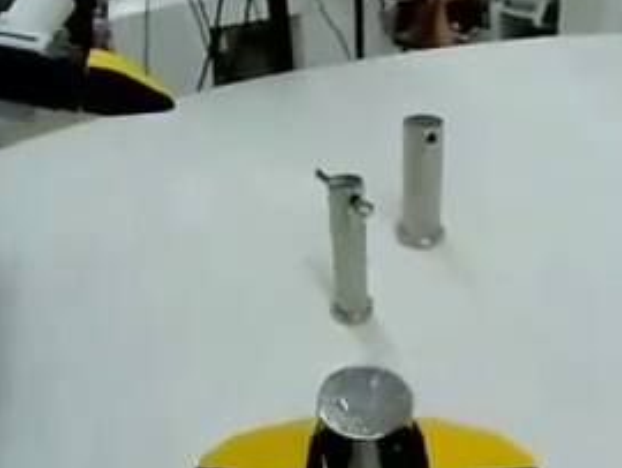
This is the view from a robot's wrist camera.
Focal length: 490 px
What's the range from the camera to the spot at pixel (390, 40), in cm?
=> Measured from the camera, the spot at pixel (390, 40) is 227.1 centimetres away.
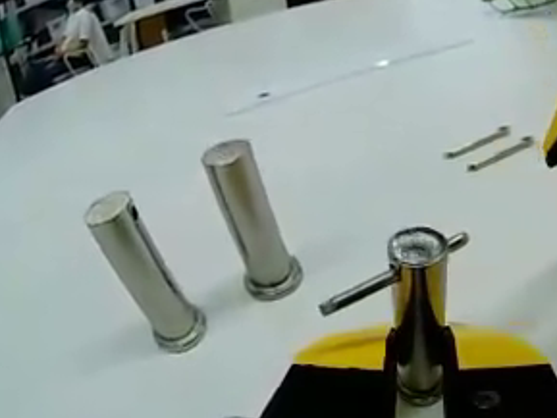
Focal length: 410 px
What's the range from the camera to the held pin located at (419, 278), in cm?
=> Measured from the camera, the held pin located at (419, 278) is 8.6 centimetres away.
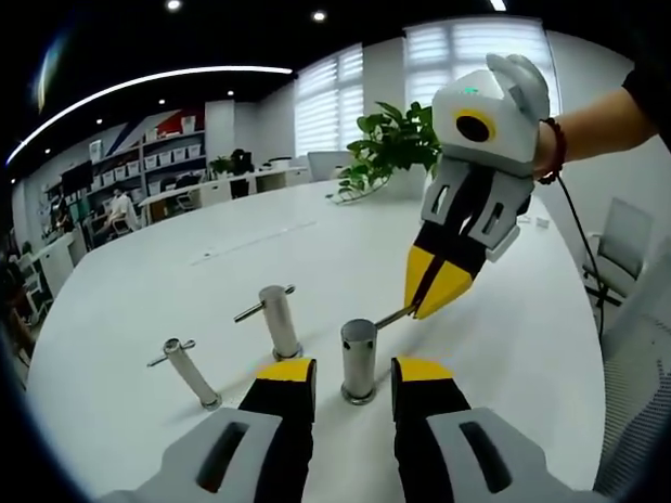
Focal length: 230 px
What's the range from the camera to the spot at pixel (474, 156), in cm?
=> Measured from the camera, the spot at pixel (474, 156) is 13.2 centimetres away.
